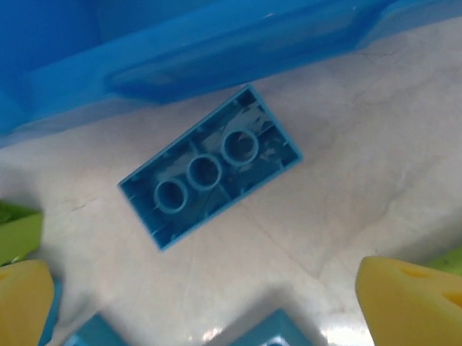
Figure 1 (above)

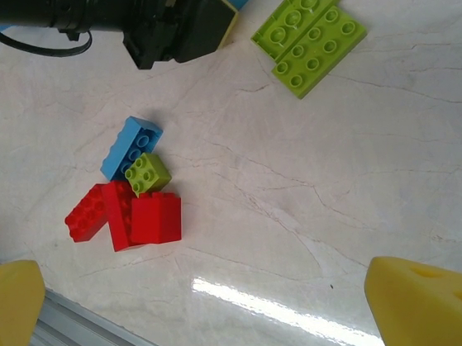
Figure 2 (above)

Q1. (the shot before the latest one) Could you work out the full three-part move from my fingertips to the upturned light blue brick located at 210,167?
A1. Right: 0.1 in, up: 0.5 in, forward: 1.7 in.

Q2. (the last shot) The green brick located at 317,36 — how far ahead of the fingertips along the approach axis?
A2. 7.0 in.

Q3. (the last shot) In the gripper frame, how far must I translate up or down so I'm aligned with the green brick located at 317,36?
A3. Up: 1.8 in.

